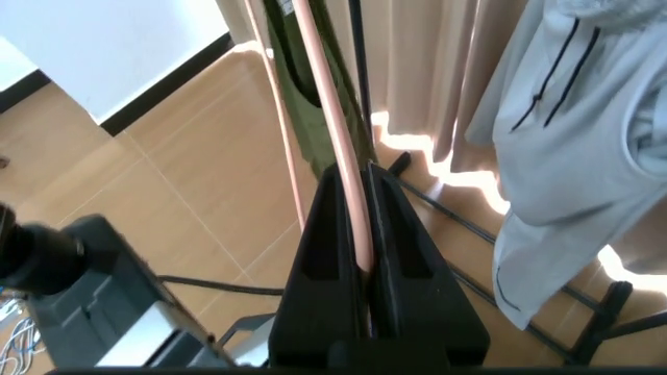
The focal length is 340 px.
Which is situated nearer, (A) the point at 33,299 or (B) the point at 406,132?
(A) the point at 33,299

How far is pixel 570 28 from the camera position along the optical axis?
1.198ft

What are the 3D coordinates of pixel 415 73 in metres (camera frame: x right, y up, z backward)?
(0.271, 0.383, -1.104)

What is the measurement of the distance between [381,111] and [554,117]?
1009 mm

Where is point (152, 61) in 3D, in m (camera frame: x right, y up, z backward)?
(-0.937, 0.677, -1.765)

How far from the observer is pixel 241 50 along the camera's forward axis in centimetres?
191.0

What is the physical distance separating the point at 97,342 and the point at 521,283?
0.691 m

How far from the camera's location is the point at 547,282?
1.779 ft

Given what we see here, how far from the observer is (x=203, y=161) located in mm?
1581

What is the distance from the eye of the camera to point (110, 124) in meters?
1.763

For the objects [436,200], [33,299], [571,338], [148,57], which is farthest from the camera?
[148,57]

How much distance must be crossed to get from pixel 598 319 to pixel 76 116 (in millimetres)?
2541

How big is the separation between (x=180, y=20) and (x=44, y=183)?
1097mm

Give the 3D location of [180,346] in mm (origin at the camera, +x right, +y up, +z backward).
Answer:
(-191, -196, -429)

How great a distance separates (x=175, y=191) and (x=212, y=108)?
0.481m

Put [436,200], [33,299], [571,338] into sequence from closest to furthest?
[33,299]
[571,338]
[436,200]

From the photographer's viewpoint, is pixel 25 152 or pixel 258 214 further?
pixel 25 152

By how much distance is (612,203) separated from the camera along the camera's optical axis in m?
0.316

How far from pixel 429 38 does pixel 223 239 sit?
3.387ft

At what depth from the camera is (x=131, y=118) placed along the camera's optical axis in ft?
5.938

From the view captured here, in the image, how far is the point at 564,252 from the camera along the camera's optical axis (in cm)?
45.6

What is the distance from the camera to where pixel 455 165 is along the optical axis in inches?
49.62
